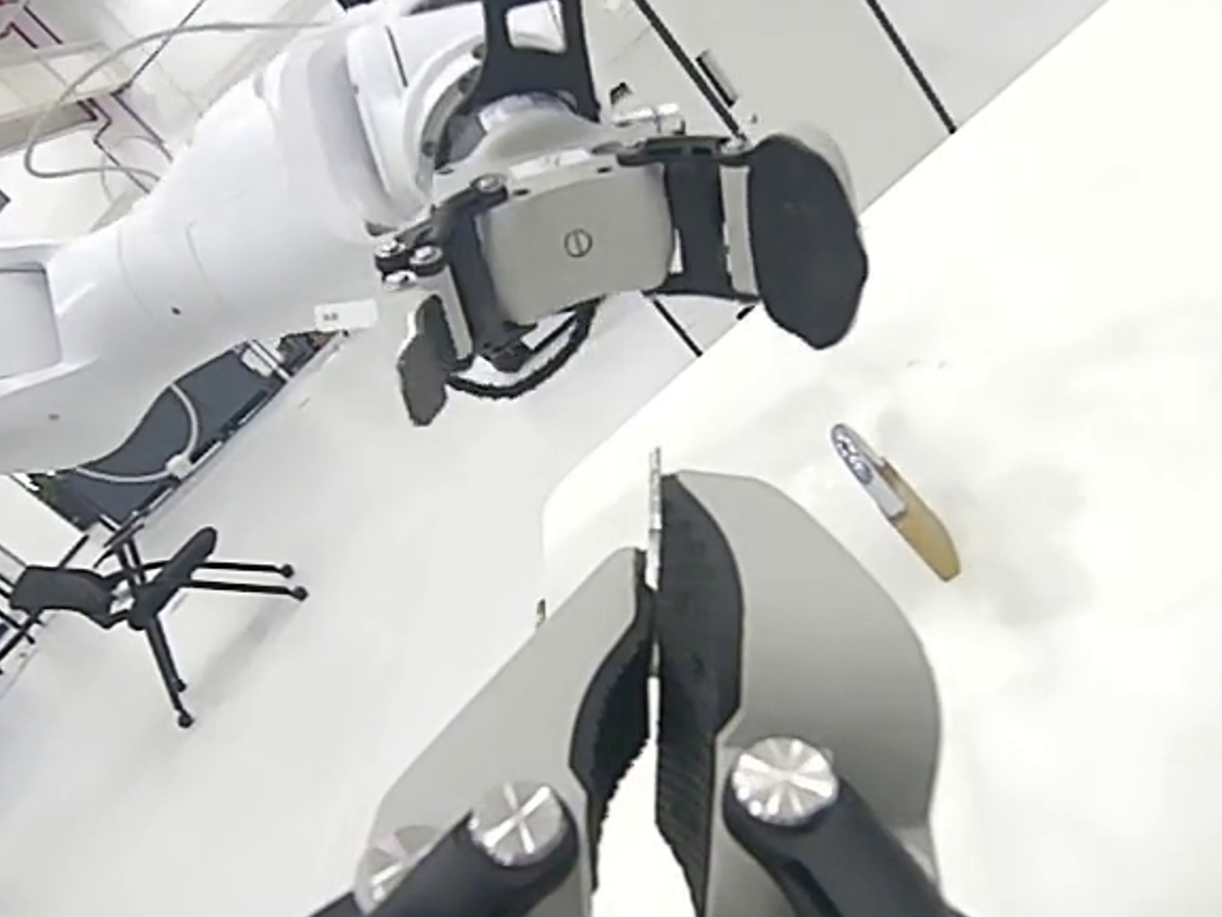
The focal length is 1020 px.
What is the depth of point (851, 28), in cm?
190.6
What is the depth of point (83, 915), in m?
3.074
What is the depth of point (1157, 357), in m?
0.358
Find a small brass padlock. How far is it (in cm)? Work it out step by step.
Pixel: (902, 504)
Edges: (835, 425), (958, 573)
Apparent span = sqrt((958 - 835)^2 + (573 - 425)^2) = 192 px
Real span: about 6.9 cm
Depth = focal length * real span / apparent span = 1020 * 6.9 / 192 = 36.7 cm
